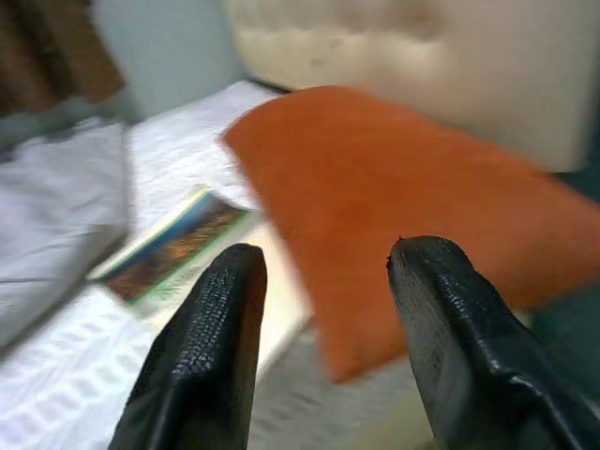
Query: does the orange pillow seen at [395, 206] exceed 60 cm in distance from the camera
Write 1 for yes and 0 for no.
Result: 0
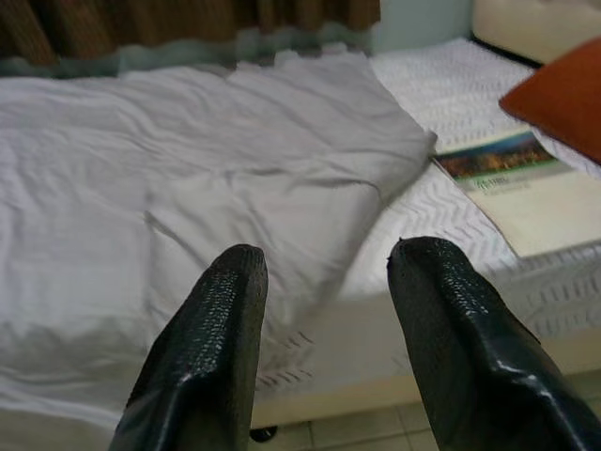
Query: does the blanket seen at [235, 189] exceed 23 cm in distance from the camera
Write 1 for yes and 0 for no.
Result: 1
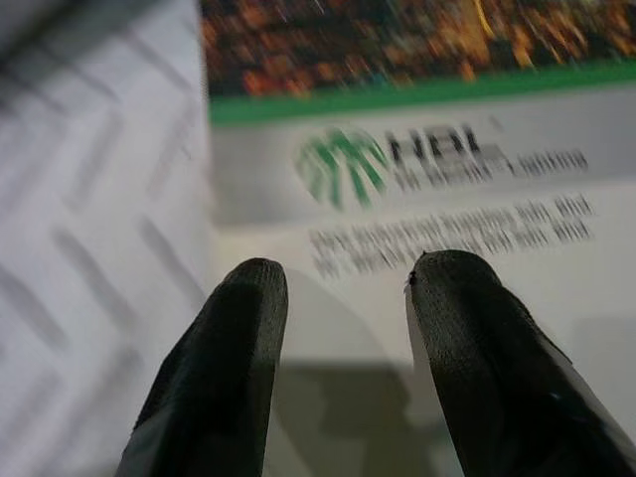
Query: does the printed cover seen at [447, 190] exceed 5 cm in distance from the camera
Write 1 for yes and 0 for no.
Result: 1
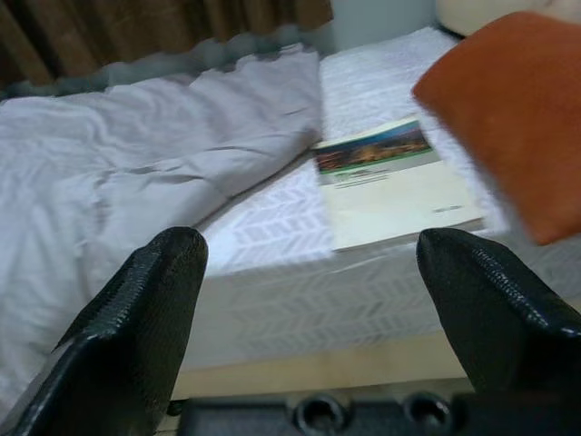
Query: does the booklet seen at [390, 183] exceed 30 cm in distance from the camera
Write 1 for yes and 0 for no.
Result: 1
